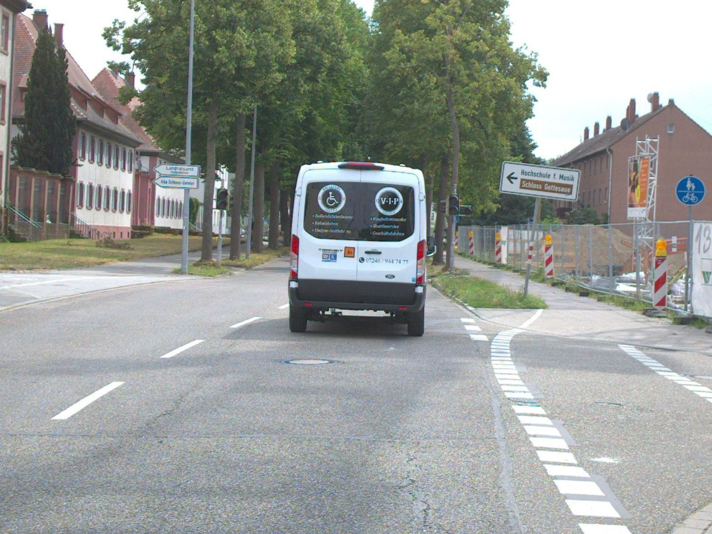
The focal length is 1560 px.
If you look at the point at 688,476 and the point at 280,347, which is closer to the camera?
the point at 688,476

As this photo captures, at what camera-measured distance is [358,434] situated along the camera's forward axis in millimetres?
11585

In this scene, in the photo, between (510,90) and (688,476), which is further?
(510,90)

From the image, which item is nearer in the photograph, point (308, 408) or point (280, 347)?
point (308, 408)

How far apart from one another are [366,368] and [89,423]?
5.66m

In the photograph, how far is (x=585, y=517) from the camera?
8.37 m

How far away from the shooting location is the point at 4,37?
235 feet

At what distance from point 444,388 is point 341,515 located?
6861mm

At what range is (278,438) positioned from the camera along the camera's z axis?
37.4 feet

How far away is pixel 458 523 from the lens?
824 cm

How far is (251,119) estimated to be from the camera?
64602mm

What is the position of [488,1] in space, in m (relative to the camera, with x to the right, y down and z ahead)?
(5.68, -11.30, 66.93)

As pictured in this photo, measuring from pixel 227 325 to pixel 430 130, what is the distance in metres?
39.5

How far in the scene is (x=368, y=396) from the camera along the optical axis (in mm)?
14296

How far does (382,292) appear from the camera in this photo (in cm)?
2175

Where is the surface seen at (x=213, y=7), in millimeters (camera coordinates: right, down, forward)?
(-4619, -8317, 50525)

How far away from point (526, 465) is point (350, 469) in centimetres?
128

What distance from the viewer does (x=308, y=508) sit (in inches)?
332

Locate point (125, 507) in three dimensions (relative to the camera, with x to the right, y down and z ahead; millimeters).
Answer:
(-1255, 1300, 8503)

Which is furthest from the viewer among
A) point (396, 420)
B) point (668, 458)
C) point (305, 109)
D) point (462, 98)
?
point (305, 109)

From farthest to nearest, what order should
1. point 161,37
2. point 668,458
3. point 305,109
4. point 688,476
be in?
point 305,109
point 161,37
point 668,458
point 688,476

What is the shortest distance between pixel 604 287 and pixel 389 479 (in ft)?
115

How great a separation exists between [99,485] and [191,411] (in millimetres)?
3883
